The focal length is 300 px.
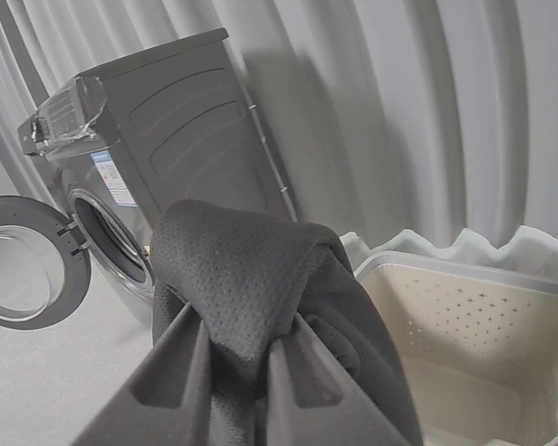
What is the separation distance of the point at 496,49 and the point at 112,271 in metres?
1.216

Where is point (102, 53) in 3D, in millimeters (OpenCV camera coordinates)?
(-806, -742, 1064)

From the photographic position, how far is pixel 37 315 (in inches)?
30.38

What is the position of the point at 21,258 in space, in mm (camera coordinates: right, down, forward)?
(-769, 161, 737)

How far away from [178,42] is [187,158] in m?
0.246

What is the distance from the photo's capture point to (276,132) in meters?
0.916

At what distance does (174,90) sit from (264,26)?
418 mm

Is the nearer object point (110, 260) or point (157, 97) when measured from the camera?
point (157, 97)

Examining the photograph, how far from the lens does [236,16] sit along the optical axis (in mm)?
704

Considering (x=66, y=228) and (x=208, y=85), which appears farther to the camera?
(x=66, y=228)

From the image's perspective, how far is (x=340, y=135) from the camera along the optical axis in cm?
83.2

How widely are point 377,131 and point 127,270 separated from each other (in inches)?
33.51

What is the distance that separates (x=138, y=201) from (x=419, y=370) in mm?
741

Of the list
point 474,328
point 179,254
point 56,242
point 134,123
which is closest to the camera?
point 179,254

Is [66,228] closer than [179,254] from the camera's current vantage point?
No

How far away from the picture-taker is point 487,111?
2.100 ft

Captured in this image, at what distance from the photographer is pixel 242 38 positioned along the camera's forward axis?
0.741m

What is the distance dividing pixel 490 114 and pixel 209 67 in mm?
695

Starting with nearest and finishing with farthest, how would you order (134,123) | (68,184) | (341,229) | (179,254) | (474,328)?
1. (179,254)
2. (134,123)
3. (474,328)
4. (68,184)
5. (341,229)

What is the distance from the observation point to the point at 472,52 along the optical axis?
0.572 m

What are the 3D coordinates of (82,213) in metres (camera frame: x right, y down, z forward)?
(-0.566, 0.000, 0.769)

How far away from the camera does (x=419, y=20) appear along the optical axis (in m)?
0.560

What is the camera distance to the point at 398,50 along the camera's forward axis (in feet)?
2.110
